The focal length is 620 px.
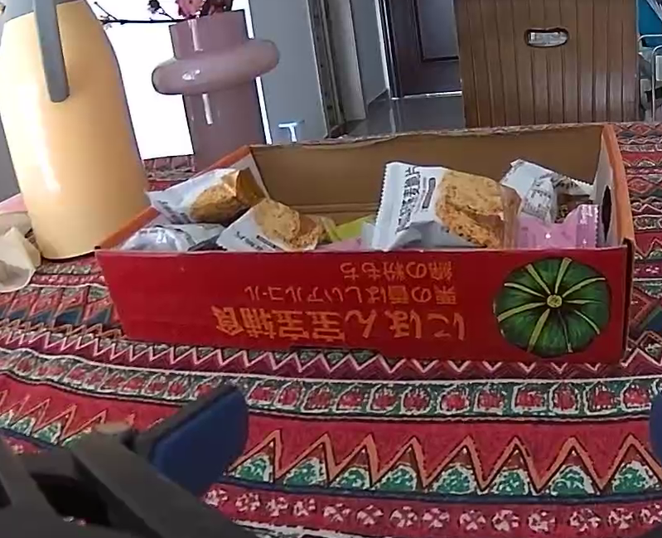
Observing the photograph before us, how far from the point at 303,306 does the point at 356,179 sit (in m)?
0.232

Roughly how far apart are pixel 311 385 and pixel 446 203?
0.404 feet

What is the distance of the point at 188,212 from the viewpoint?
15.97 inches

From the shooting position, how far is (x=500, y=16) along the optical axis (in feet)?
3.942

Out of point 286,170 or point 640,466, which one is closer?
point 640,466

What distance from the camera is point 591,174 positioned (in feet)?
1.527

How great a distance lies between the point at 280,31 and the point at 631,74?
2.393 m

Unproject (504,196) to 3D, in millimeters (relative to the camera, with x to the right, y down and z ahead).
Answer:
(91, -38, 313)

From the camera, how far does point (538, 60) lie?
1.187m

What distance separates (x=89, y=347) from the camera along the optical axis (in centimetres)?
41.6

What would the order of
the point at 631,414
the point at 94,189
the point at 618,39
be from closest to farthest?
the point at 631,414
the point at 94,189
the point at 618,39

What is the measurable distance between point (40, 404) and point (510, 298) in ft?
0.974

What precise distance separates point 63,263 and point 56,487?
56.1cm

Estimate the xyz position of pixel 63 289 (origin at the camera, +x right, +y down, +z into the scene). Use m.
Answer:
(-0.248, 0.020, 0.530)

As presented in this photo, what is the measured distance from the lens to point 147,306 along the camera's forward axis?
39.1cm

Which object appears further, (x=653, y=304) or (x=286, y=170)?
(x=286, y=170)

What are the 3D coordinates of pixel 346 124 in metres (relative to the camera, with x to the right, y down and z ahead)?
(0.088, -0.936, 3.955)

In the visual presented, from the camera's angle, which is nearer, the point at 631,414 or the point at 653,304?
the point at 631,414

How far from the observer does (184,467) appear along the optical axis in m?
0.104

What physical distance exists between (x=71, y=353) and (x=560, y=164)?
0.404 meters

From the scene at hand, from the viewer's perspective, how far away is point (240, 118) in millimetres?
674

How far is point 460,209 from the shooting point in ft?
0.981

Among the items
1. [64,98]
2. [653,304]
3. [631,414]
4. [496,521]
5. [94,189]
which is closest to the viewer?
[496,521]
